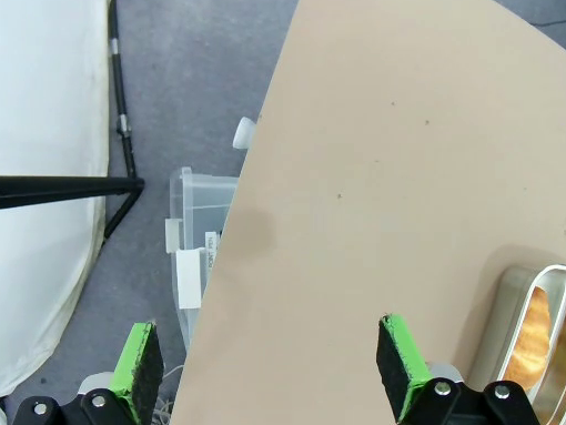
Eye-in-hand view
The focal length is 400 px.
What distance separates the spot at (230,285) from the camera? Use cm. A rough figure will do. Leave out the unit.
30
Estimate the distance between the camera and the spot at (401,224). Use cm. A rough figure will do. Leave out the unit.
31
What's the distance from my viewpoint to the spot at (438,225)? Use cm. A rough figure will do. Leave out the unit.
31
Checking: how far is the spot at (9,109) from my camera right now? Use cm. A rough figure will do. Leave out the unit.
67
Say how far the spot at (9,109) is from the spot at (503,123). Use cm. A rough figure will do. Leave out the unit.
84
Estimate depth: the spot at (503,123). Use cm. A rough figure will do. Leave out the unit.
31
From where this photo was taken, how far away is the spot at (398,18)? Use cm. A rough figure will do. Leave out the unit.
29
